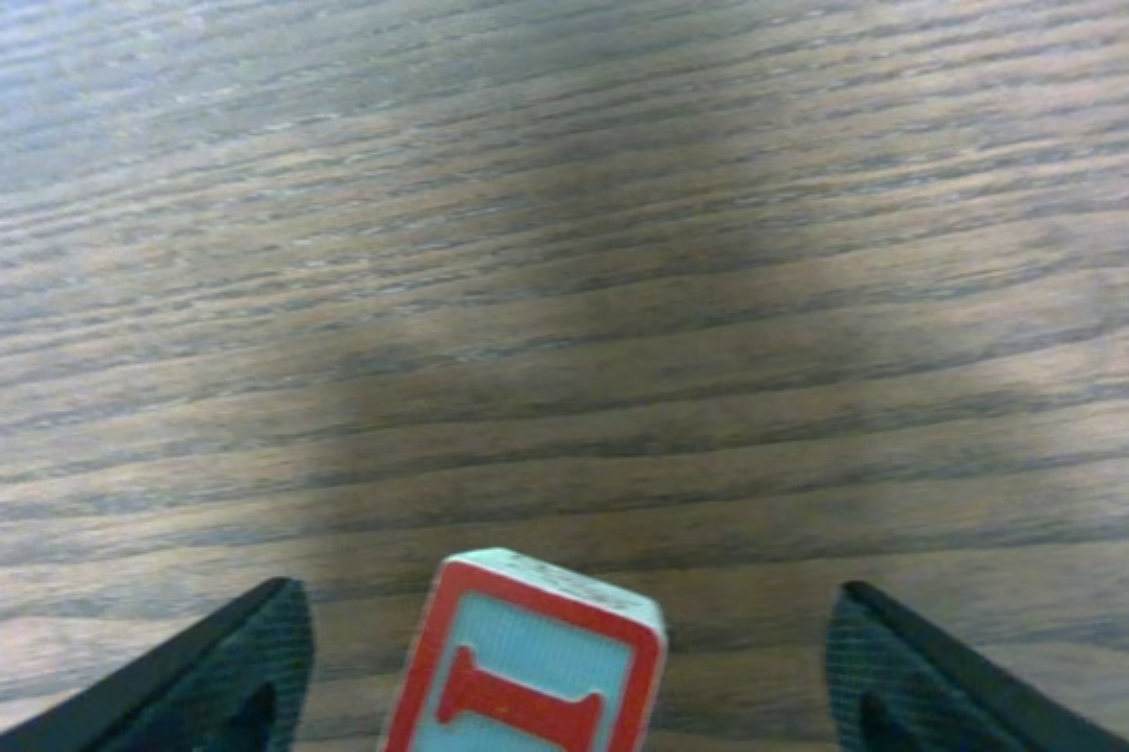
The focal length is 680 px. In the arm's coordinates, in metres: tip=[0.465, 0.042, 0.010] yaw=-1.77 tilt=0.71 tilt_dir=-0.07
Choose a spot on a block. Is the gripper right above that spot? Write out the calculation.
Block: at (538, 654)
Going straight down, the gripper lands at: (557, 616)
Gap right in the image ≈ -0.001 m
Gap up in the image ≈ -0.003 m
Image right, in the arm's axes = (cos(yaw), sin(yaw)) = (cos(-1.77), sin(-1.77)) = (-0.198, -0.980)
Image up, in the arm's axes = (-sin(yaw), cos(yaw)) = (0.980, -0.198)
Move = gap right × image right + gap up × image up = -0.001 × (-0.198, -0.980) + (-0.003) × (0.980, -0.198) = (-0.003, 0.002) m
Goal = tip + move = (0.465, 0.042) + (-0.003, 0.002) = (0.462, 0.044) m
Length of the move = √((-0.003)² + 0.002²) = 0.004 m
Lined up (within 0.02 m)? 0.004 < 0.02, so yes
